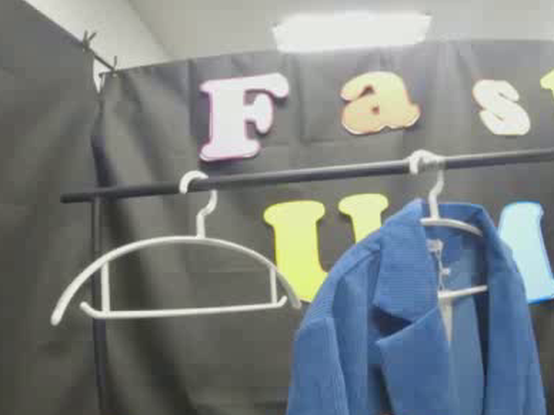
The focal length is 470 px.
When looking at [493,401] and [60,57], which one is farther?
[60,57]

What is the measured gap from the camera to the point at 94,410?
1100 millimetres

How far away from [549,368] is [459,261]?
2.312ft

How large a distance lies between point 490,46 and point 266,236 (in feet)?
3.317

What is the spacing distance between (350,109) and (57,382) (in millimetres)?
1233

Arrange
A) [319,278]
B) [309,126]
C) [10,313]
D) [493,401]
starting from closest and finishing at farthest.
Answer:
[493,401] < [10,313] < [319,278] < [309,126]

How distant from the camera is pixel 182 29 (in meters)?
3.173

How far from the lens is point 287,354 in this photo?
1003 mm

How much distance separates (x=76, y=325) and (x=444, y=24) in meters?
3.180

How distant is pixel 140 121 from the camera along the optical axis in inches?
56.51

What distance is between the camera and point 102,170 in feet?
4.568

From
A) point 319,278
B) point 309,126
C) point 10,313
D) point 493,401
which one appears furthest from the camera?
point 309,126

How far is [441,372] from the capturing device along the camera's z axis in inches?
16.15

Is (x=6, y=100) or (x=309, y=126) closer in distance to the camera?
(x=6, y=100)

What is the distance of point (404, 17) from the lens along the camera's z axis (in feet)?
9.718

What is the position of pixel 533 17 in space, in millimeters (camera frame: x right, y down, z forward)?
(1879, -1522, 2655)

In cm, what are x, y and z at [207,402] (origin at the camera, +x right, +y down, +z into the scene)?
(-15.4, 52.2, 97.4)

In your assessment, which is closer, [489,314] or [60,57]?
[489,314]

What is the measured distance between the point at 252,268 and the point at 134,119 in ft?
2.382

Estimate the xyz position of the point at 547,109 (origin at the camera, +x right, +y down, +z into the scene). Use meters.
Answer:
(0.850, -0.339, 1.218)

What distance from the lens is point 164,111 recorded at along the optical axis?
144.0 cm

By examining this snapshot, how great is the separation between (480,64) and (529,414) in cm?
117.6

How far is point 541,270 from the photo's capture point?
1043mm
